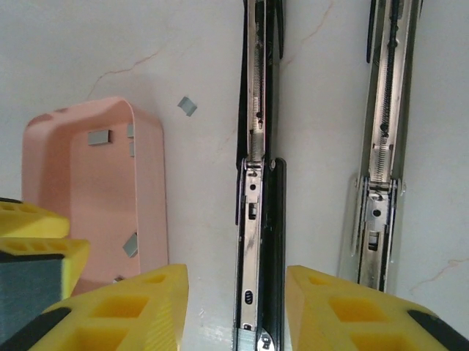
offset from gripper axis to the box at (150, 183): 7 centimetres left; 3 centimetres down.
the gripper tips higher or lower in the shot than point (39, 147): Lower.
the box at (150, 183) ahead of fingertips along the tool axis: 12 centimetres.
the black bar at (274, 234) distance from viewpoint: 20 centimetres.
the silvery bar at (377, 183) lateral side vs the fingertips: Right.
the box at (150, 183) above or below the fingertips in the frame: Above.
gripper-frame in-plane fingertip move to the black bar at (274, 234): 3 centimetres right; 5 centimetres down.
